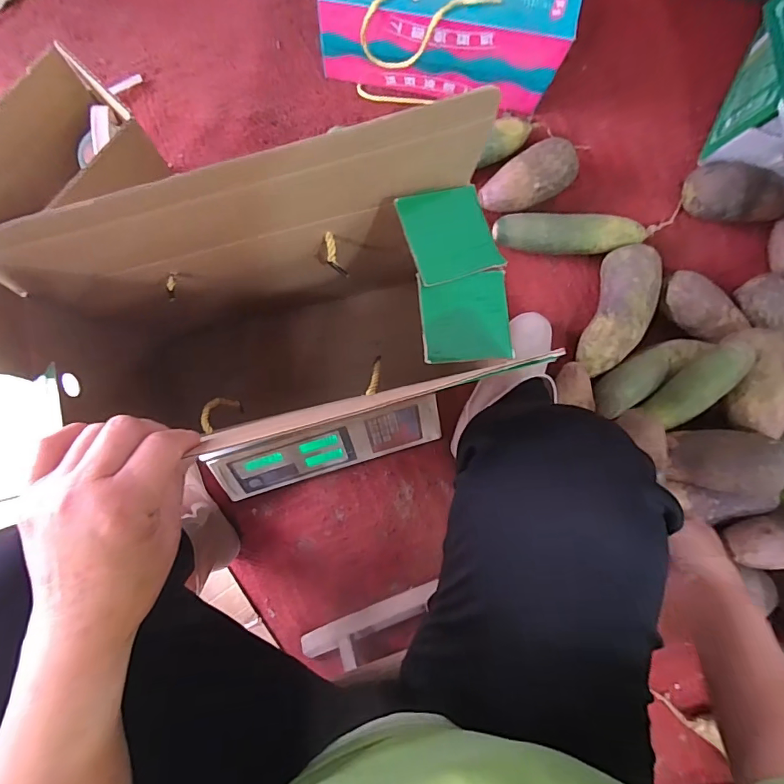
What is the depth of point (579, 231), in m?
0.626
